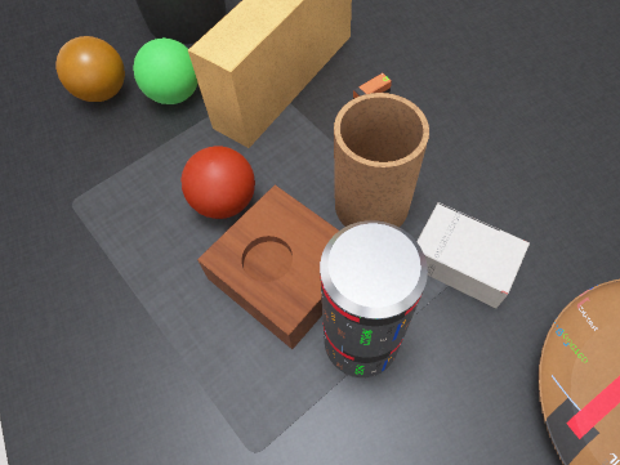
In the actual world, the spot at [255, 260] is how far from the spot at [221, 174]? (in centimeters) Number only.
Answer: 7
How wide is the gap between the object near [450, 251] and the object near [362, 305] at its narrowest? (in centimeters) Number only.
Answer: 4
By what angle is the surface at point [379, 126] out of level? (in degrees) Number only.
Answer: 90
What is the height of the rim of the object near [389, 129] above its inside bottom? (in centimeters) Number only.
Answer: 9
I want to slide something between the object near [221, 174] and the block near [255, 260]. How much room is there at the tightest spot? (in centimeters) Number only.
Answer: 1
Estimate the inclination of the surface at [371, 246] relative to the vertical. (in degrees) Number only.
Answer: 90
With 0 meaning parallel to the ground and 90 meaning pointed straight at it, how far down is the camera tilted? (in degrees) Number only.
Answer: 62
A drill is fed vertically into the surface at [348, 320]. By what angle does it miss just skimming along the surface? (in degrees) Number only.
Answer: 0
